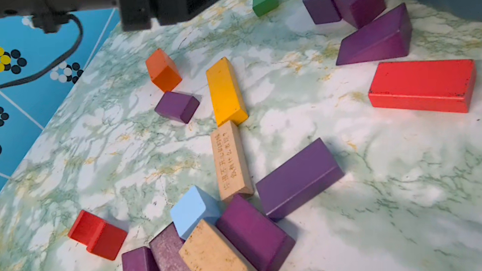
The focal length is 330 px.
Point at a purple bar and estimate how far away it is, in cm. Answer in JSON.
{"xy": [311, 172], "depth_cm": 23.2}
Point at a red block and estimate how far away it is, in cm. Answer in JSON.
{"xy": [410, 85], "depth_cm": 22.3}
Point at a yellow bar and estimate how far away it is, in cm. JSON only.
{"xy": [222, 83], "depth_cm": 34.9}
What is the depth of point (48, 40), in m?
0.694
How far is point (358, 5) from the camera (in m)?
0.281
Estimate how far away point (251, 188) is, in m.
0.268
